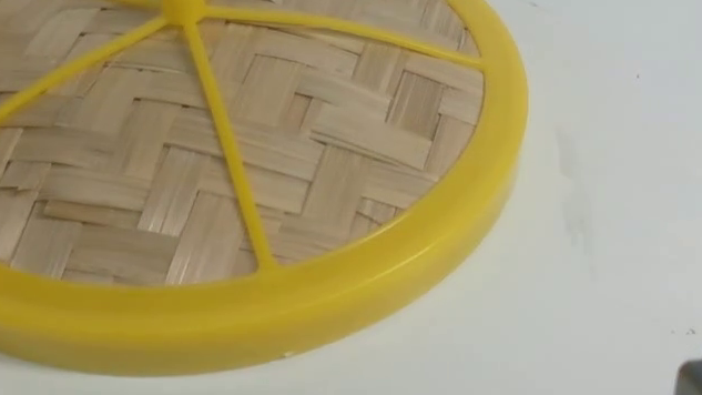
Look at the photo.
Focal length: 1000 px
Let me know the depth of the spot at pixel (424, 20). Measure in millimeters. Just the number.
356
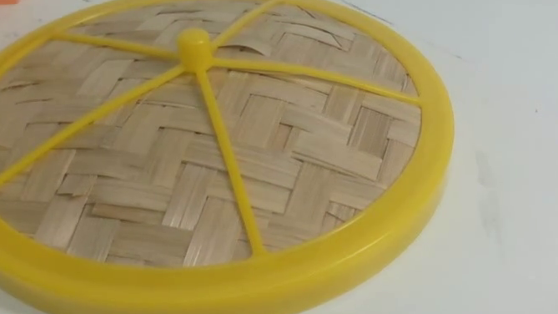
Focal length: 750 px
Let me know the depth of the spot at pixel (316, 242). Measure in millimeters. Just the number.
282
